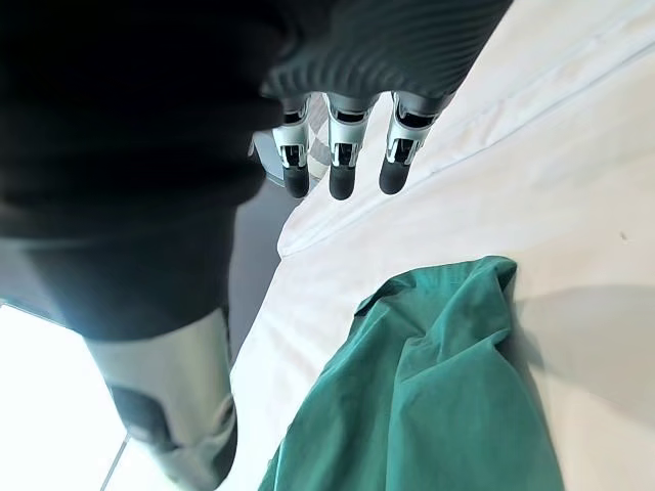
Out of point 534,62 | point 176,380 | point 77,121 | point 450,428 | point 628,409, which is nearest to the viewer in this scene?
point 77,121

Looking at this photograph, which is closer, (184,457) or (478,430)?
(184,457)

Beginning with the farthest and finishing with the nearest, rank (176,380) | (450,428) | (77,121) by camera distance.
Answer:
(450,428) → (176,380) → (77,121)

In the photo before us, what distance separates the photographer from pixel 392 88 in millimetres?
82

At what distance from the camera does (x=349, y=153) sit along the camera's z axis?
167mm

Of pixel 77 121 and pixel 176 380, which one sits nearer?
pixel 77 121

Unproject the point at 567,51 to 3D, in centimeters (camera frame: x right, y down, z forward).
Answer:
(22.1, -18.3, 27.0)

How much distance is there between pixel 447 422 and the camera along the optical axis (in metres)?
0.175

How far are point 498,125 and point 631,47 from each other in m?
0.109

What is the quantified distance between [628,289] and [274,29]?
0.667 ft

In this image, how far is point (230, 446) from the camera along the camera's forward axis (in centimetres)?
8.0

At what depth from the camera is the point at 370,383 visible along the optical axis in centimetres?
26.6

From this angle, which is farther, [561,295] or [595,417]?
[561,295]

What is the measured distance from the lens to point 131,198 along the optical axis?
4.7cm

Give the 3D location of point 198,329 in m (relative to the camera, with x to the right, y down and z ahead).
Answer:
(-0.024, 0.015, 0.062)

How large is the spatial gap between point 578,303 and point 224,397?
19.5 centimetres

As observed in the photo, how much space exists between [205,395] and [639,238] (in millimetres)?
221

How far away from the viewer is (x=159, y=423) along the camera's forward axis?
6.6cm

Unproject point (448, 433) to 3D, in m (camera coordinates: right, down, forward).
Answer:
(0.073, 0.099, 0.173)

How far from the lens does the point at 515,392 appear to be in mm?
164

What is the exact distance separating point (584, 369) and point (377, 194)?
0.387m

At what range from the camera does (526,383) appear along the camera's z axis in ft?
0.577

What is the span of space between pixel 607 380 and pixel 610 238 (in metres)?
0.080
